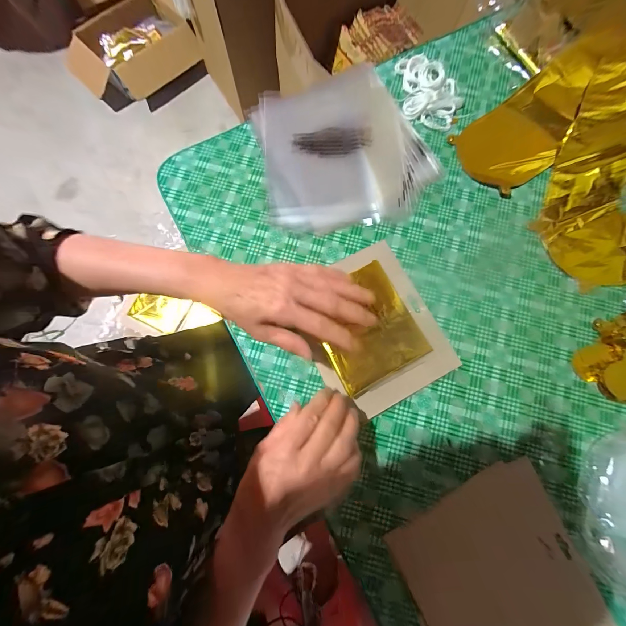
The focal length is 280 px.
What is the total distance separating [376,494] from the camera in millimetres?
326

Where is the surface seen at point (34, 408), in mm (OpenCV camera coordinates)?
(-178, 61, 181)

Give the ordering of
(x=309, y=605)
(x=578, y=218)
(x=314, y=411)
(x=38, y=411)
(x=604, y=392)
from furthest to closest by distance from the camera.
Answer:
(x=309, y=605) > (x=578, y=218) > (x=604, y=392) > (x=314, y=411) > (x=38, y=411)

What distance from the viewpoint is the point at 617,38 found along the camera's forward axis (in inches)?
16.31

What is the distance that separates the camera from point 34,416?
0.179 metres

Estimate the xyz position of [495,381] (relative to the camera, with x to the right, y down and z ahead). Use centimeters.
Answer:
(22.9, 8.5, 35.6)

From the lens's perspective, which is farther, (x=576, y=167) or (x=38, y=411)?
(x=576, y=167)

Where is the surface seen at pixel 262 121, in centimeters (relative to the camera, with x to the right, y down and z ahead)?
(-7.5, -28.3, 41.9)

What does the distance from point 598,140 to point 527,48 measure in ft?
0.599

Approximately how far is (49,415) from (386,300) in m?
0.335

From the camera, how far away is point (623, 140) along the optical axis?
0.406 meters

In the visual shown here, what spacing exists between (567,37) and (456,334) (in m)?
0.478

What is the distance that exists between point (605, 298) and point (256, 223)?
1.579ft

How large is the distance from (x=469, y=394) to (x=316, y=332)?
21.7cm

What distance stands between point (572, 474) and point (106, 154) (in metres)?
1.866

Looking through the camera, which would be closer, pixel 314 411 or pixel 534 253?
pixel 314 411

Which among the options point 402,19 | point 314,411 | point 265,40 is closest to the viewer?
point 314,411

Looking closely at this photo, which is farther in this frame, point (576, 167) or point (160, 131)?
point (160, 131)

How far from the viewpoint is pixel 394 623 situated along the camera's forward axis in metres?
0.300

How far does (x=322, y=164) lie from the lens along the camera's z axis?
40.8 centimetres

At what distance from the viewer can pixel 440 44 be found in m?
0.453

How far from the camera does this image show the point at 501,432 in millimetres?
343

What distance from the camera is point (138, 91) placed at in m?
1.278
